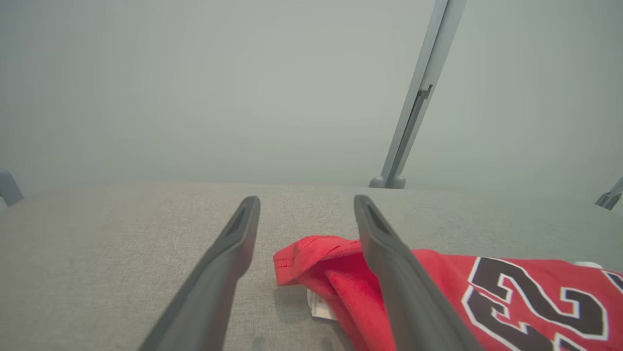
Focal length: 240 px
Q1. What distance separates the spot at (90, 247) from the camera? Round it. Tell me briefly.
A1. From the lens, the spot at (90, 247) is about 22 cm away.

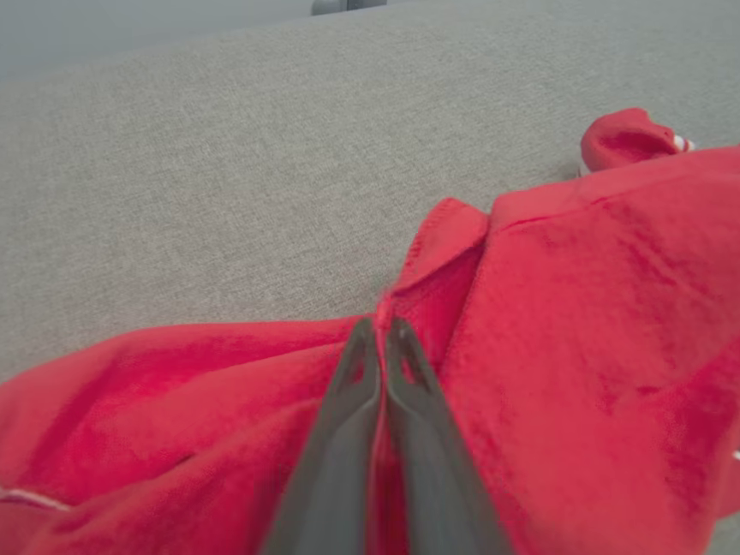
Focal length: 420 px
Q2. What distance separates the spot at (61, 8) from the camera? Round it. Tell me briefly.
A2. From the lens, the spot at (61, 8) is about 41 cm away.

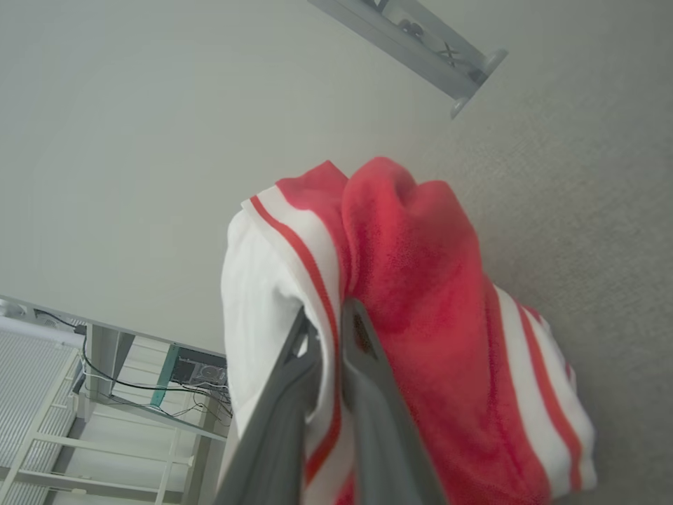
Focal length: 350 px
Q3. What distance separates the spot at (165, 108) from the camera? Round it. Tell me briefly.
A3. From the lens, the spot at (165, 108) is about 58 cm away.

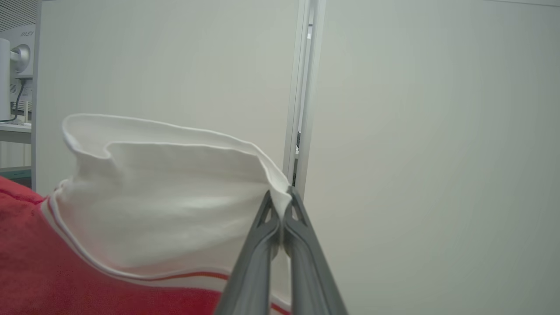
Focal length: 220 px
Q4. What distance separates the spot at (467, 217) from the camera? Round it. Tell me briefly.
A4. From the lens, the spot at (467, 217) is about 60 cm away.

